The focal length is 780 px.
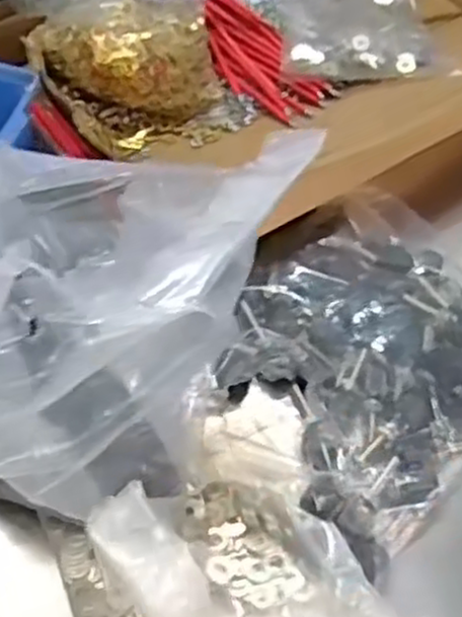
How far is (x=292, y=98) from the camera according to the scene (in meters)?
0.519

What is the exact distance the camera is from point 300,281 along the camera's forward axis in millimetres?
405

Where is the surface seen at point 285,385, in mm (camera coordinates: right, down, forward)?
(28, 40, 403)

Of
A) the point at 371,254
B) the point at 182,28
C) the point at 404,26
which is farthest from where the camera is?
the point at 404,26

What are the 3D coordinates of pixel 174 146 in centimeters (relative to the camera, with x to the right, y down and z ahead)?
(-3.6, -10.1, 49.2)

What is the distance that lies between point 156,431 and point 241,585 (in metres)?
0.077

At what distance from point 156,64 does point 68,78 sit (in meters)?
0.059

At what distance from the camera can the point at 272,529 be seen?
1.139 ft

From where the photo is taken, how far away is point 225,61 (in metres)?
0.527

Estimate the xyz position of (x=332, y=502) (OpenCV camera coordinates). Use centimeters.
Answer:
(4.5, 8.6, 34.6)

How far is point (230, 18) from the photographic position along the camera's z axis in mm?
537

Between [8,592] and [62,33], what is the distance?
33.2 cm

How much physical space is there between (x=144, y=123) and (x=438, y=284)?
8.13 inches

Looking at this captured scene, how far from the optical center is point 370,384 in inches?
15.58

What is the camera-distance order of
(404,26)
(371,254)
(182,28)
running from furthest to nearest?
(404,26), (182,28), (371,254)

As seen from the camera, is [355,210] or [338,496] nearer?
[338,496]

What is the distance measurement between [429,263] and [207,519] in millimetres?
188

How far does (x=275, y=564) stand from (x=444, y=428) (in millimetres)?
109

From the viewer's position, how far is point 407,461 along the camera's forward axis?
366mm

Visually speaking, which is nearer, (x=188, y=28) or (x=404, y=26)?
(x=188, y=28)

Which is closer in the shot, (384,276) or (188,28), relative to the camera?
(384,276)

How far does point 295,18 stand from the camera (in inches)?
21.14

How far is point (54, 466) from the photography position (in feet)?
0.876
